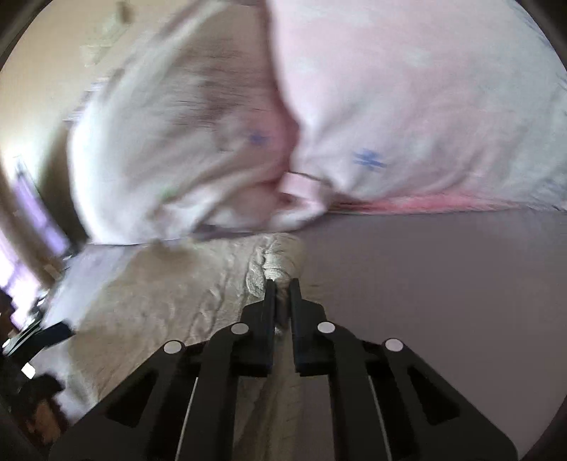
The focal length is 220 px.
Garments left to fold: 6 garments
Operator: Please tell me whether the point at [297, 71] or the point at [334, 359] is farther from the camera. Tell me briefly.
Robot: Looks like the point at [297, 71].
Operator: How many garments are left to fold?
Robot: There are 6 garments left to fold.
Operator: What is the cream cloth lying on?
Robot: The greyish-purple bed sheet
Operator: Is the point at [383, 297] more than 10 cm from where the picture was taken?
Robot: Yes
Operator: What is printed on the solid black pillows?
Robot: The pillows aren't black; they're whitish with a pink and blue pattern.
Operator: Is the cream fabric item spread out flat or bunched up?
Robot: It is bunched up.
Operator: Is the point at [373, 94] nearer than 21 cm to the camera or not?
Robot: Yes
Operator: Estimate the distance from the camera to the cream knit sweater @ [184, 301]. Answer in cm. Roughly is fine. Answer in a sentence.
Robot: It's about 16 cm away.
